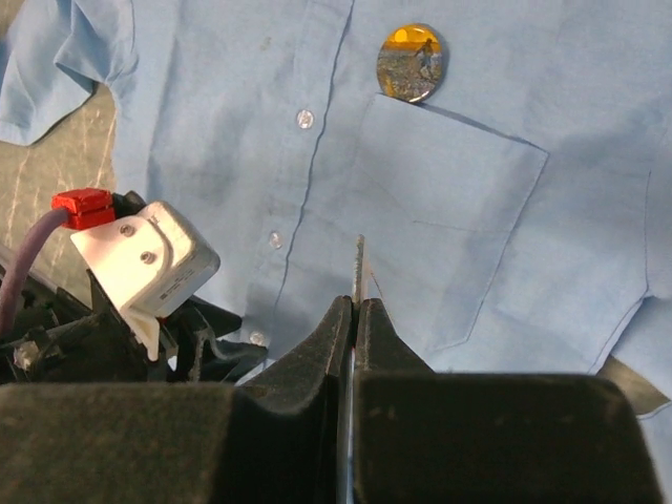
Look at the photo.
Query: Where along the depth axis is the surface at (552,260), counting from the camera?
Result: 21.6 centimetres.
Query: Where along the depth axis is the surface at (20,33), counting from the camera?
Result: 45.7 centimetres.
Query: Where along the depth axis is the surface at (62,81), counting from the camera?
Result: 47.2 centimetres.
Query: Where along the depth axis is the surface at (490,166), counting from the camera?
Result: 22.6 centimetres.
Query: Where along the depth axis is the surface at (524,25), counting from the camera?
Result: 21.3 centimetres.
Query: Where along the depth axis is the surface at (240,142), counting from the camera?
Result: 34.0 centimetres.
